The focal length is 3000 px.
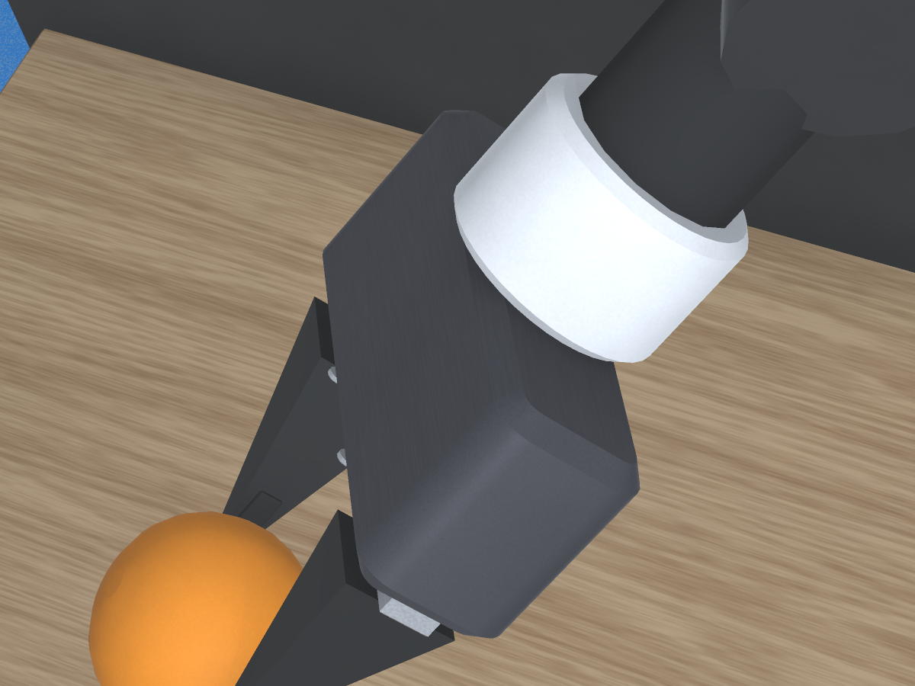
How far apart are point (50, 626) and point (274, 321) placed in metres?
0.13

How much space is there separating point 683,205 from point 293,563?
153 mm

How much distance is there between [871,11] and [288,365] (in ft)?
0.69

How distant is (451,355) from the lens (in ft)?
2.27

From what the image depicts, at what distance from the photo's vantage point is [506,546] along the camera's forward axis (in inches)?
26.69

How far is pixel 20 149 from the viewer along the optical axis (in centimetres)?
104.7

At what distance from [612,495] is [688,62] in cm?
9.9

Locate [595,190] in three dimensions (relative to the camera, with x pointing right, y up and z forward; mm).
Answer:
(31, 34, 678)

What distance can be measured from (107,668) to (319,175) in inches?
11.70

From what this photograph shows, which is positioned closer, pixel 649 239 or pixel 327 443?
pixel 649 239

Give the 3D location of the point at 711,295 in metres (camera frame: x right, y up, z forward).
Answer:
(0.081, 0.015, 0.960)

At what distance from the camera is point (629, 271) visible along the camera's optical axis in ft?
2.25

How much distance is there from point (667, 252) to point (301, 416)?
135 millimetres

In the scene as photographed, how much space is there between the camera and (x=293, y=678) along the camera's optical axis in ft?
2.38

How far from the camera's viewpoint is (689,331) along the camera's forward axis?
0.95m

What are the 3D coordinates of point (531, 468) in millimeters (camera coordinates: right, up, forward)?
(16, -28, 665)

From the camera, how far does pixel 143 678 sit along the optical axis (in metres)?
0.75

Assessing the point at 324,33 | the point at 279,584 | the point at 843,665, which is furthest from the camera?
the point at 324,33

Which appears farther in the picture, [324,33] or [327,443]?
[324,33]

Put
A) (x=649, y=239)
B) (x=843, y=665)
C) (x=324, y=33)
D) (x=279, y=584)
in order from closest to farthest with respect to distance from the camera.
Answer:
(x=649, y=239)
(x=279, y=584)
(x=843, y=665)
(x=324, y=33)

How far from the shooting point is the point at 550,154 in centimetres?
68.5

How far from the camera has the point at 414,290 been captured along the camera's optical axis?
0.72 m

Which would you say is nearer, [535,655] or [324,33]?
[535,655]
